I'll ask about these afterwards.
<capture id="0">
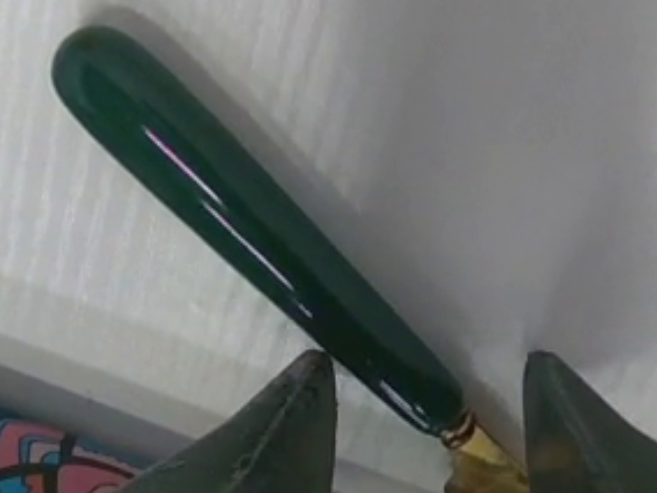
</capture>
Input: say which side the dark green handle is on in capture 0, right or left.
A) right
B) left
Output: B
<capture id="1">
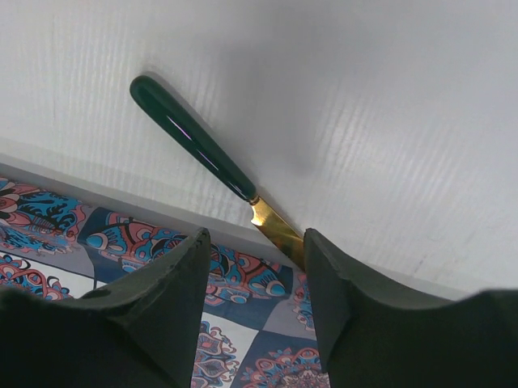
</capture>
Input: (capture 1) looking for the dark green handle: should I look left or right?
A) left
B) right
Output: A
